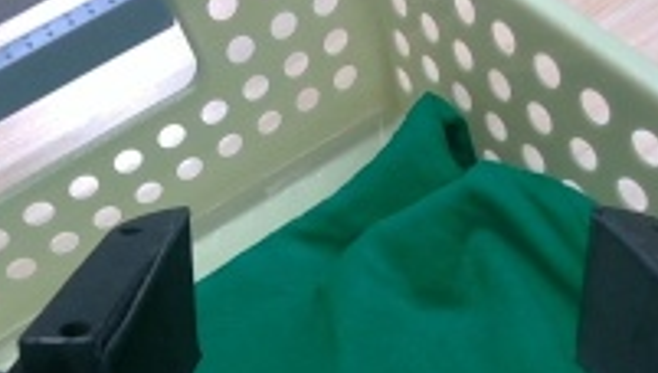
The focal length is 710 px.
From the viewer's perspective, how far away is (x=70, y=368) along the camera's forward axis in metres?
0.069

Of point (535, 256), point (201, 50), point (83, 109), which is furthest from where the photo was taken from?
point (83, 109)

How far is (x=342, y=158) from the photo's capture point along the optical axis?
0.246 m

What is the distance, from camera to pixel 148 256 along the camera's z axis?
89 mm

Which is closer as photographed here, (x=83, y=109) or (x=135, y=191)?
(x=135, y=191)

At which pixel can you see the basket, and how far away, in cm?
[492, 27], 17.4 cm

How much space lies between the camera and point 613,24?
0.263 m

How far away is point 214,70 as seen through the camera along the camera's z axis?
21.0 centimetres

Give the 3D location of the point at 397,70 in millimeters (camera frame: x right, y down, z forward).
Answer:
(23, -38, 234)

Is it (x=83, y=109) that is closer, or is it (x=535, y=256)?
(x=535, y=256)

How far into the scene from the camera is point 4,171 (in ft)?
0.920

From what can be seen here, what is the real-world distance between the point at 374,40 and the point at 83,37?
9.2 centimetres

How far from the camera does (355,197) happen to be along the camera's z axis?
21.1 cm

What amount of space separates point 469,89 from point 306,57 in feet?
0.181

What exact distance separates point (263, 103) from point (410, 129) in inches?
2.00

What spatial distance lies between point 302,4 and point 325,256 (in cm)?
7.6

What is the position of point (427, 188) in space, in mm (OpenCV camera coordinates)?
(28, 1, 202)

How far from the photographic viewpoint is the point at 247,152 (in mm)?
235

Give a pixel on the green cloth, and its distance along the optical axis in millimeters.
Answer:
(410, 371), 174 millimeters
